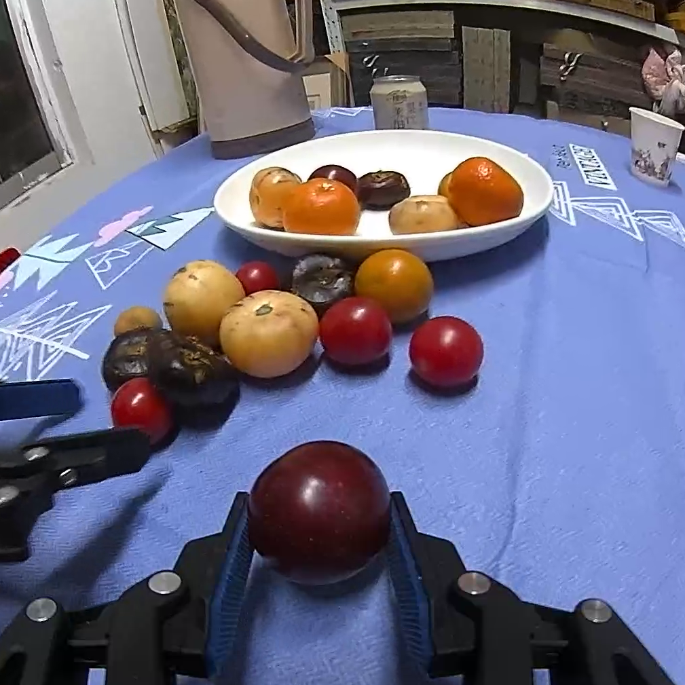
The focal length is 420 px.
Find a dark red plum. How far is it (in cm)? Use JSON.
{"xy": [320, 510], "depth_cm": 9.7}
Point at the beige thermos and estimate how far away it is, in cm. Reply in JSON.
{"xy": [246, 49], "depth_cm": 37.3}
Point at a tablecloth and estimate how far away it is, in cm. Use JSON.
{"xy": [628, 376], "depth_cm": 15.9}
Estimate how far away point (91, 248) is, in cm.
37.7
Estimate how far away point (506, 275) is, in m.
0.22
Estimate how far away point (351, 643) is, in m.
0.11
